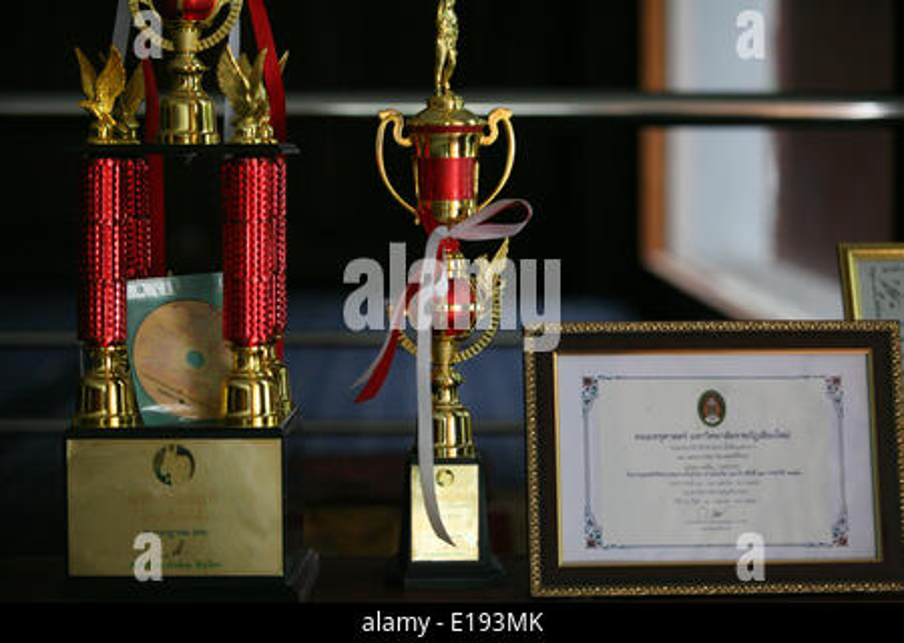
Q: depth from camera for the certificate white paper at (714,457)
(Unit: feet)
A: 6.3 feet
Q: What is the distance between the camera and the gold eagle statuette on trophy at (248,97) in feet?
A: 6.2 feet
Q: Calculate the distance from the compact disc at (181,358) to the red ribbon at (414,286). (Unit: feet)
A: 0.8 feet
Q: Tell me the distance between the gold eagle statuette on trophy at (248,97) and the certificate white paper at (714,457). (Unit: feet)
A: 1.8 feet
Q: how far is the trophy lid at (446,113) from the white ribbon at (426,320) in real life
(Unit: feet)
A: 0.7 feet
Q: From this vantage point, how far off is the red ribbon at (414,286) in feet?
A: 6.4 feet
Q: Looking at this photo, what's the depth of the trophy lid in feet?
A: 6.3 feet
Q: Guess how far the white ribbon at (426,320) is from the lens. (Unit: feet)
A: 6.3 feet
